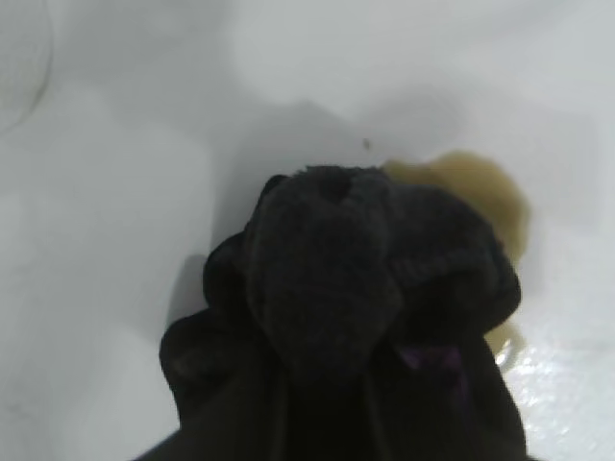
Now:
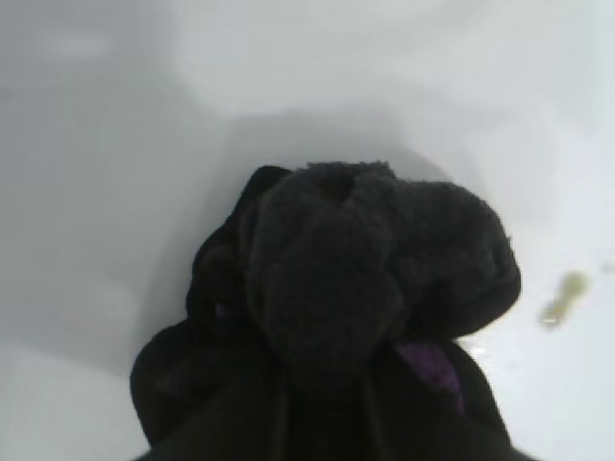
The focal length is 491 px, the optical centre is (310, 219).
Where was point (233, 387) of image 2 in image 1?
on the gripper
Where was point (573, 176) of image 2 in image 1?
out of view
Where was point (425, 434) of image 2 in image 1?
on the gripper
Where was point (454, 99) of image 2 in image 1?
out of view
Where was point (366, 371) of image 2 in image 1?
on the gripper
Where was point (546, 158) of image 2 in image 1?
out of view
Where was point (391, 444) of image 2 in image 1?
on the gripper
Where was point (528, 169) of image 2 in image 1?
out of view
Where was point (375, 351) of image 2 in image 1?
on the gripper
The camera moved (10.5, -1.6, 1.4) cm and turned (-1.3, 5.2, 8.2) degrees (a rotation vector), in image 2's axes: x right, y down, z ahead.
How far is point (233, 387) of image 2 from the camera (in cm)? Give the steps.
In image 1: it moves with the camera, so can't triangulate
Depth ≈ 8.4 cm
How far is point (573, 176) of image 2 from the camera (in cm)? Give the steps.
In image 1: out of view, so can't triangulate
Depth ≈ 14.4 cm
